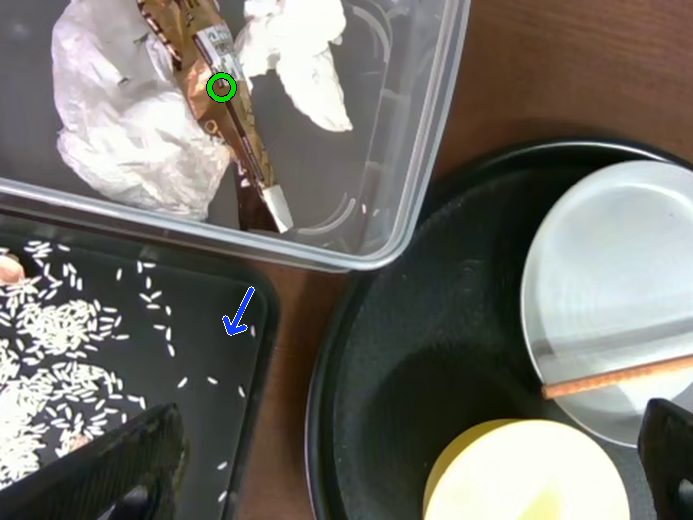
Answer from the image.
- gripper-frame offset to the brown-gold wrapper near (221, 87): left: 3.9 in, then up: 1.9 in, then forward: 7.1 in
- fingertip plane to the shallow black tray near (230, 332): 6.0 in
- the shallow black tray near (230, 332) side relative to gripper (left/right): left
